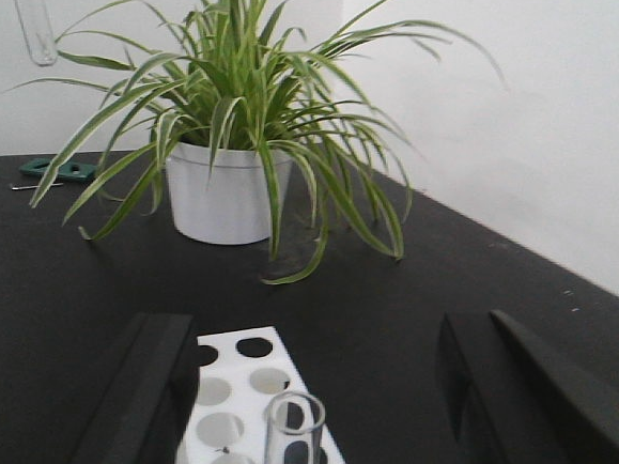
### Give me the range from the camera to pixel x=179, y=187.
0.647 metres

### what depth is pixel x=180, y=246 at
0.657 metres

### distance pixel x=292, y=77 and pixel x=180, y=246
0.251 metres

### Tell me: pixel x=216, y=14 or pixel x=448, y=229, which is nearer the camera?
pixel x=216, y=14

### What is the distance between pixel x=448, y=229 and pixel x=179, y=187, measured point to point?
0.399 metres

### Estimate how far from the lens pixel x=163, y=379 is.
0.093 metres

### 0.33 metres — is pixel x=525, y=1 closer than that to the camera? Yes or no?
no

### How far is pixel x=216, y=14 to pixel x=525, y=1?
0.418 metres

